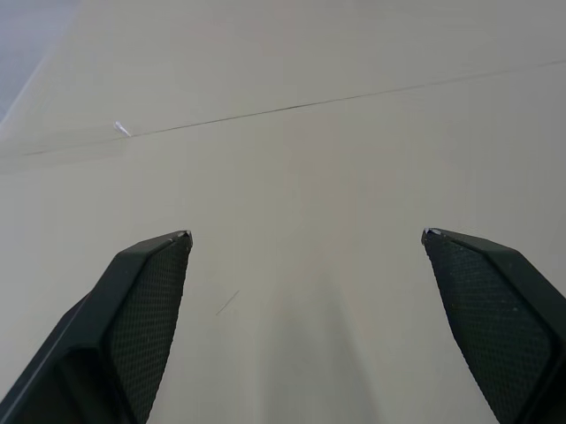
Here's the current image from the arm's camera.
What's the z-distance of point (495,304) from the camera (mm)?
The range from the camera to point (495,304) is 69 mm.
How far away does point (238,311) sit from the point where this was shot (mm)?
Point (238,311) lies at roughly 167 mm from the camera.
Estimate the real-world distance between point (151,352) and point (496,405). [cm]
As the crow flies, point (151,352) to point (496,405) is 7.2 cm.
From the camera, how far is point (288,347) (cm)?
Seen from the camera, point (288,347) lies at a depth of 15.4 cm.
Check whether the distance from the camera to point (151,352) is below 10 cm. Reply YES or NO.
YES
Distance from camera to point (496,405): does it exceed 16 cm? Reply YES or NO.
NO
